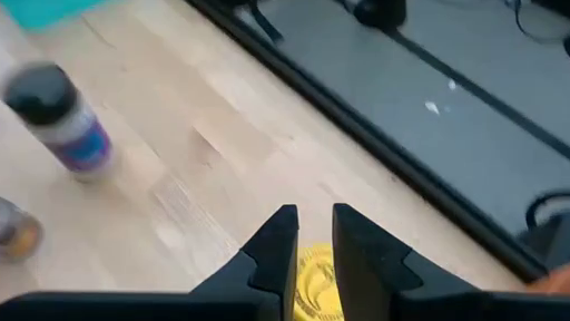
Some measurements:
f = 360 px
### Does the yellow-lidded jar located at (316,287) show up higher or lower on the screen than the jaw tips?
Lower

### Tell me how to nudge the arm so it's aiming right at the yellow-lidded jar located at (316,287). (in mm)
Right by 9 millimeters, then down by 83 millimeters

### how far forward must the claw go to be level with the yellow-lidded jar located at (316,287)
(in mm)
66 millimeters

